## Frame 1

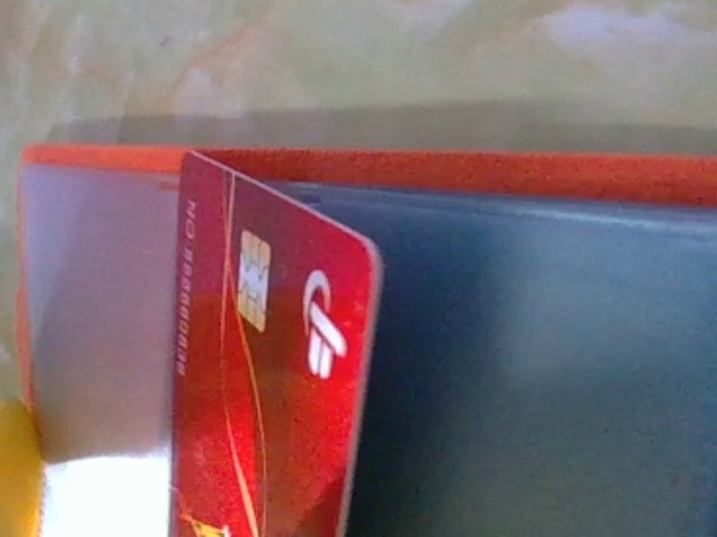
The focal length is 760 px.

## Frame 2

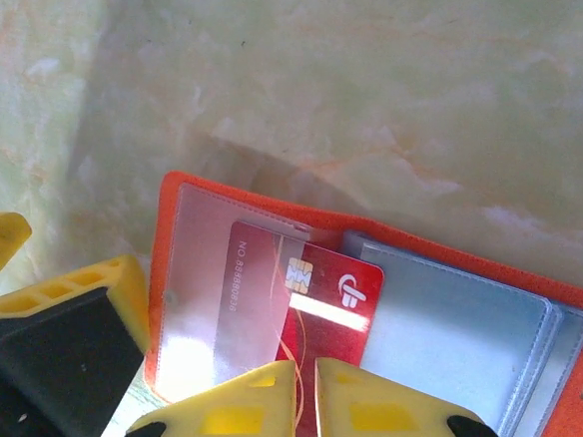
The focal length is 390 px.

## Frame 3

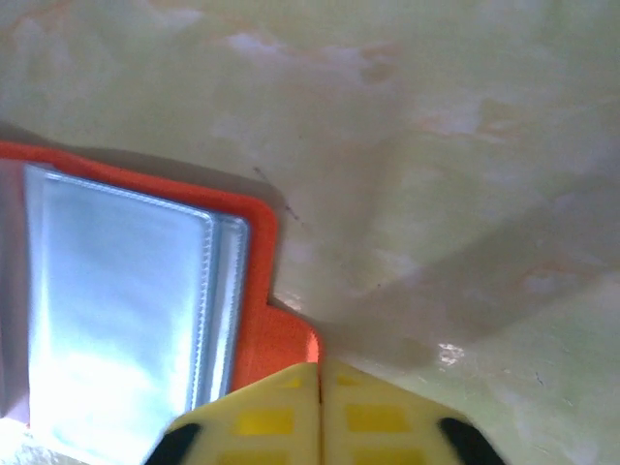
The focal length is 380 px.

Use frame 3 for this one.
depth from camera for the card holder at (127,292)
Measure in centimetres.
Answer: 10.9 centimetres.
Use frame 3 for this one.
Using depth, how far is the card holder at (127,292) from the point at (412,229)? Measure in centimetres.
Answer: 8.2 centimetres.
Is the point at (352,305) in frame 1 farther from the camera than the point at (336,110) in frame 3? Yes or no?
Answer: No.
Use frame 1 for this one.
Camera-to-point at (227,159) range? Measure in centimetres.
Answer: 11.9 centimetres.
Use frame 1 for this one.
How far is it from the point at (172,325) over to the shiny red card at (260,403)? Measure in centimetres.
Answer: 3.5 centimetres.
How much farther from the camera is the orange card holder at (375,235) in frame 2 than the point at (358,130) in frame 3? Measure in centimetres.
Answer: 3.6 centimetres.
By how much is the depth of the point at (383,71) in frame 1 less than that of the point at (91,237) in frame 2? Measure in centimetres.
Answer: 10.9 centimetres.
